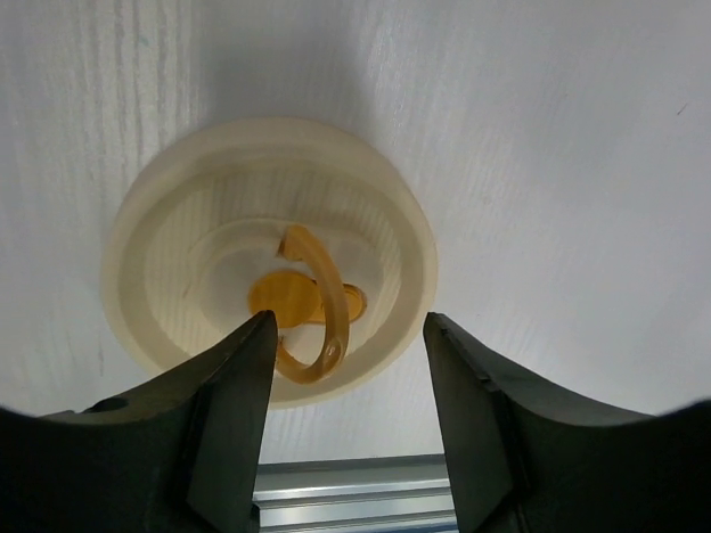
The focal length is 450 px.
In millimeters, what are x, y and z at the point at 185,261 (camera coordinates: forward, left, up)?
(155, 59, 2)

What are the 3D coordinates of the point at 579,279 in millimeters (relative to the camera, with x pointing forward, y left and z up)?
(205, -104, -6)

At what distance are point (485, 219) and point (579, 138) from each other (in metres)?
0.045

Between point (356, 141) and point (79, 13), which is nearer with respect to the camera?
point (79, 13)

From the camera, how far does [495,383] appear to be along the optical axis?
89 mm

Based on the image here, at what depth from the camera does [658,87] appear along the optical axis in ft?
0.524

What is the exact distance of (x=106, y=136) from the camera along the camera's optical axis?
133 millimetres

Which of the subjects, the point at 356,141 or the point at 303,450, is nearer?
the point at 356,141

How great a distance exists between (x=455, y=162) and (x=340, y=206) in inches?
1.78

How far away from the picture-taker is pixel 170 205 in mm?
143

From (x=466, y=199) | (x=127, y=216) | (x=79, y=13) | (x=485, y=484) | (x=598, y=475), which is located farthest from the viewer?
(x=466, y=199)

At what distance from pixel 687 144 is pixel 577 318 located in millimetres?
90

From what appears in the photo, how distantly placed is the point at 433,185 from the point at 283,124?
0.191ft

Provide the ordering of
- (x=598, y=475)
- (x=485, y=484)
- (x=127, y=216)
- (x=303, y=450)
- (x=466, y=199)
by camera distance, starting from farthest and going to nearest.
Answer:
1. (x=303, y=450)
2. (x=466, y=199)
3. (x=127, y=216)
4. (x=485, y=484)
5. (x=598, y=475)

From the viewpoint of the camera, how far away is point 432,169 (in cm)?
15.9

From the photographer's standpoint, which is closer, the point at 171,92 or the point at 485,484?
the point at 485,484

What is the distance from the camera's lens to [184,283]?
0.160 meters

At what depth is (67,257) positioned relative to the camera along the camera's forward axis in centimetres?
15.1

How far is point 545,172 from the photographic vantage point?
0.557 ft

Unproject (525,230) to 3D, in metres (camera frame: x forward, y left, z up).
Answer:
(0.183, -0.071, 0.015)

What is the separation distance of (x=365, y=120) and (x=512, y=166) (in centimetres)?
6.0

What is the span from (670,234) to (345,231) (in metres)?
0.154

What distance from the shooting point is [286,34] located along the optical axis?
0.418 ft
